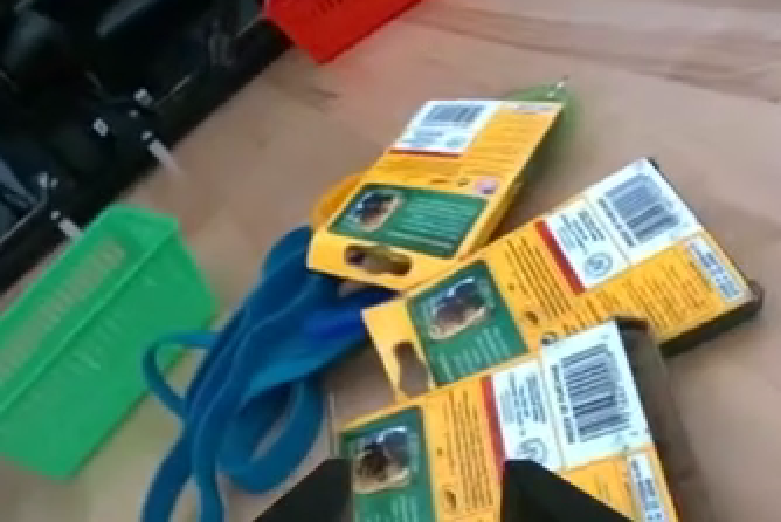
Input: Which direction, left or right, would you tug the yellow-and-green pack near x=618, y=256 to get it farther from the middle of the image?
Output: right
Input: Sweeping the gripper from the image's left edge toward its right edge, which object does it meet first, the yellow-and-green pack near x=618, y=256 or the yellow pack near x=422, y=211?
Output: the yellow pack
